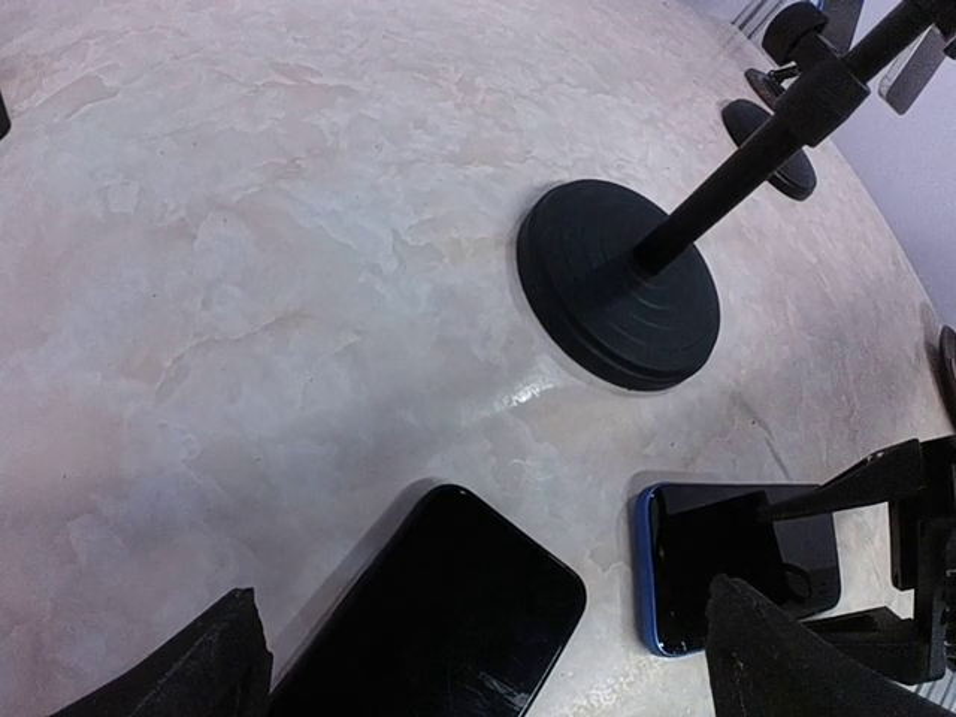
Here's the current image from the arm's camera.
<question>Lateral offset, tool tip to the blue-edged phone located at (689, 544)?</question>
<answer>8.4 centimetres right</answer>
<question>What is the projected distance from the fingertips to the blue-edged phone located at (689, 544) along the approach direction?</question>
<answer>~7.9 centimetres</answer>
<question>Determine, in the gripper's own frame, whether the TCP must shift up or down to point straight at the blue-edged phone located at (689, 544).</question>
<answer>down</answer>
